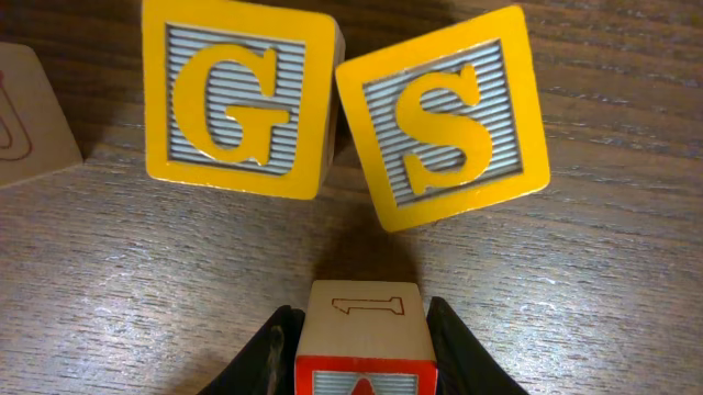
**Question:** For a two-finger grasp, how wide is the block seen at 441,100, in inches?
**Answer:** I'd put it at 1.2 inches.

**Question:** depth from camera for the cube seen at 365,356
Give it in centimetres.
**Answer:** I'd say 7.4 centimetres.

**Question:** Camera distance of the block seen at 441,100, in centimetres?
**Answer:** The camera is 5.7 centimetres from the block seen at 441,100.

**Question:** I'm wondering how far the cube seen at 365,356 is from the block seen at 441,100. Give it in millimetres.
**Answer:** Roughly 53 millimetres in a straight line.

